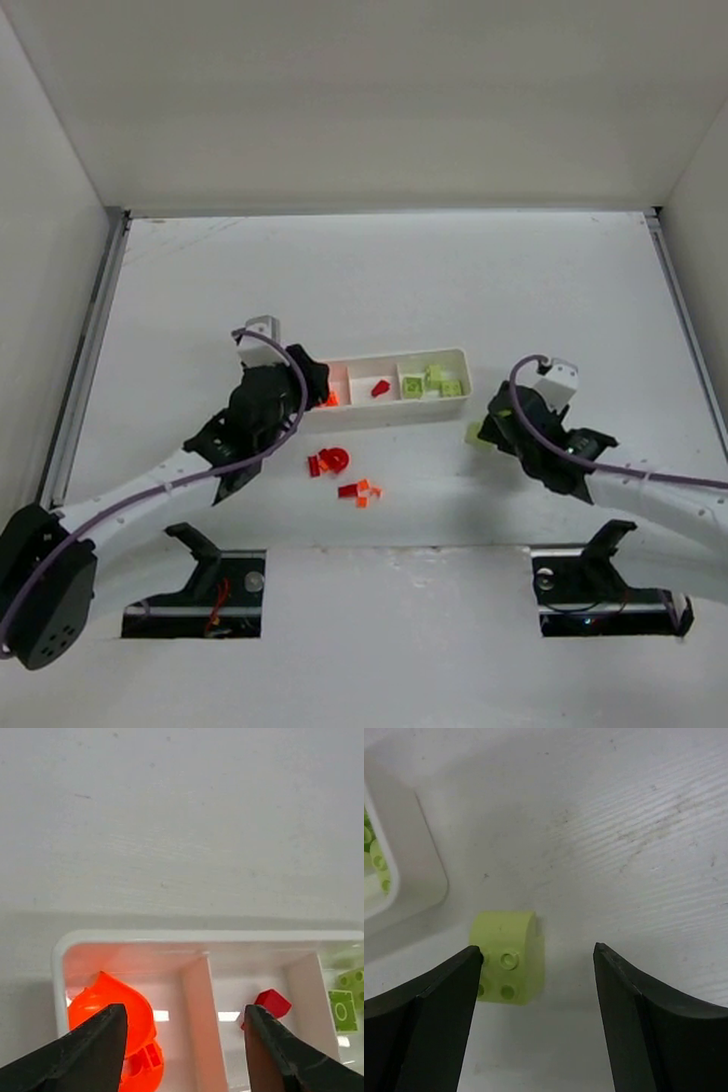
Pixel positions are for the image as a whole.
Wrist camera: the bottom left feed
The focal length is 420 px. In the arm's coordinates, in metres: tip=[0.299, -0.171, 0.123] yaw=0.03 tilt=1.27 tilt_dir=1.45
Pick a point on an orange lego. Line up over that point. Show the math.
Orange lego: pixel (140, 1019)
Where the gripper would land: (112, 1057)
Offset right in the image ≈ 0.007 m
Offset up in the image ≈ 0.018 m
Image right, in the arm's axes = (cos(yaw), sin(yaw)) = (cos(0.03), sin(0.03)) = (1.000, 0.030)
Image up, in the arm's axes = (-sin(yaw), cos(yaw)) = (-0.030, 1.000)
Move = offset right × image right + offset up × image up = 0.007 × (1.000, 0.030) + 0.018 × (-0.030, 1.000) = (0.006, 0.018) m
Goal = tip + move = (0.299, -0.171) + (0.006, 0.018) = (0.305, -0.153) m
Length of the move = √(0.006² + 0.018²) = 0.019 m
Lined up before moving (within 0.02 m)? 0.019 < 0.02, so yes
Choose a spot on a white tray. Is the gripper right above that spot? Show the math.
White tray: pixel (216, 943)
Where the gripper would land: (112, 1057)
Offset right in the image ≈ 0.040 m
Offset up in the image ≈ 0.057 m
Image right, in the arm's axes = (cos(yaw), sin(yaw)) = (cos(0.03), sin(0.03)) = (1.000, 0.030)
Image up, in the arm's axes = (-sin(yaw), cos(yaw)) = (-0.030, 1.000)
Move = offset right × image right + offset up × image up = 0.040 × (1.000, 0.030) + 0.057 × (-0.030, 1.000) = (0.038, 0.058) m
Goal = tip + move = (0.299, -0.171) + (0.038, 0.058) = (0.337, -0.113) m
Length of the move = √(0.038² + 0.058²) = 0.069 m
Lined up (within 0.02 m)? 0.069 ≥ 0.02, so no
